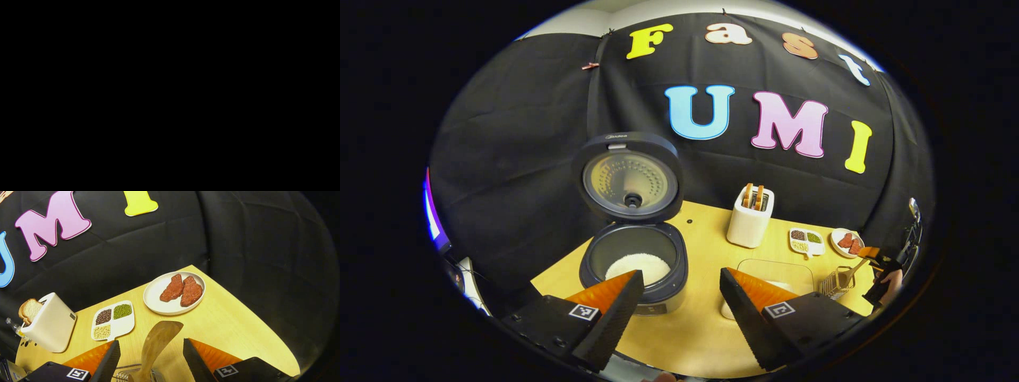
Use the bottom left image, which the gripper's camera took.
> How far into the scene is the tabletop at <237, 326>, counting from the camera? I need it in millimeters.
279 mm.
> From this vantage point, how far off is the spot at pixel <170, 209>? I need it in millimeters.
552 mm.
> Quick one: depth of the spot at pixel <169, 345>? I need it in millimeters.
280 mm.
> How far is the spot at pixel <240, 281> from me, looking through this camera? I need it in millimeters.
760 mm.
> Compute the depth of the spot at pixel <128, 237> in camera coordinates. I need it in millimeters.
529 mm.
> Give me the depth of the spot at pixel <88, 250>. I need it in millimeters.
462 mm.
> Tell me how far it is between the spot at pixel <240, 281> and the tabletop at <237, 326>. I need it in millimeters.
582 mm.
